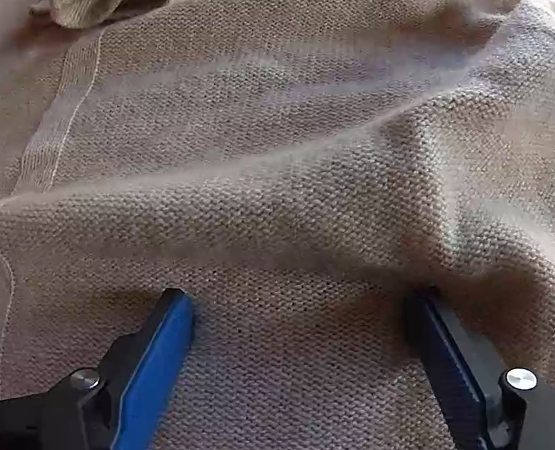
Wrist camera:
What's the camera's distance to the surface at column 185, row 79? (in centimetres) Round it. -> Looking through the camera, the surface at column 185, row 79 is about 16 centimetres away.
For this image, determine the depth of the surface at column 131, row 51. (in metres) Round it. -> In camera coordinates, the surface at column 131, row 51 has a depth of 0.17 metres.
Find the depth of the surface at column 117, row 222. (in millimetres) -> From the lens, the surface at column 117, row 222 is about 118 millimetres away.
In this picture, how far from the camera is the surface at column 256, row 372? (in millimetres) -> Along the camera's viewing axis, the surface at column 256, row 372 is 117 millimetres out.
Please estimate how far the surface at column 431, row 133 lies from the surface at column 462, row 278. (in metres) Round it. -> The real-world distance between the surface at column 431, row 133 and the surface at column 462, row 278 is approximately 0.04 metres.
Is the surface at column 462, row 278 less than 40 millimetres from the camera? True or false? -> False
